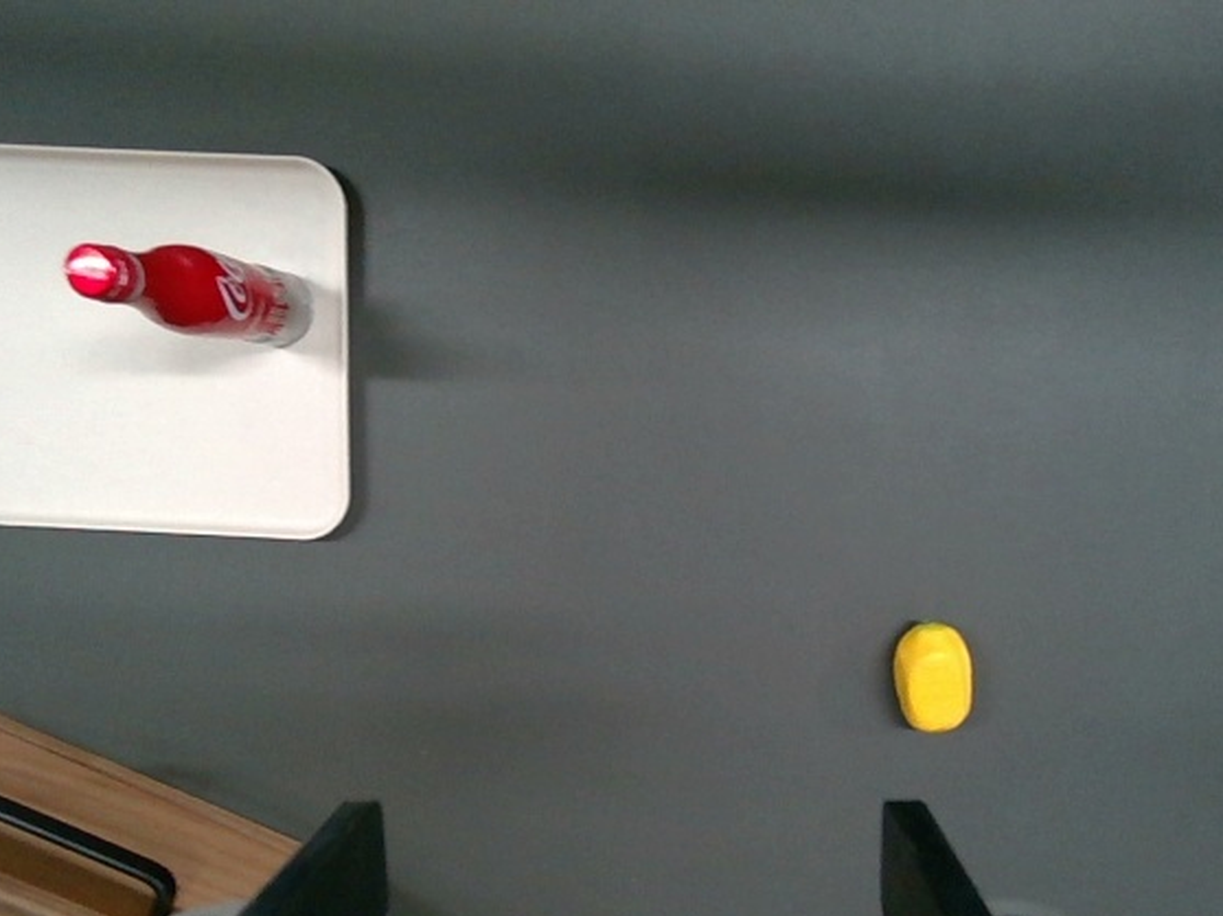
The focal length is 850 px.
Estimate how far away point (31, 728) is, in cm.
64.6
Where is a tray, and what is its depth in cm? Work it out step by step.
Location: (108, 421)
Endpoints: (157, 152), (157, 531)
Size in the image = 531 − 152 = 379 px
Real size ≈ 26.8 cm
Depth = focal length × real size ÷ size in the image = 850 × 26.8 ÷ 379 = 60.1 cm
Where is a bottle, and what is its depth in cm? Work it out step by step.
Location: (191, 290)
Endpoints: (177, 330), (198, 247)
Size in the image = √((198 − 177)² + (330 − 247)²) = 86 px
Real size ≈ 4.8 cm
Depth = focal length × real size ÷ size in the image = 850 × 4.8 ÷ 86 = 47.4 cm
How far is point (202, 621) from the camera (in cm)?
63.1
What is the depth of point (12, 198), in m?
0.587
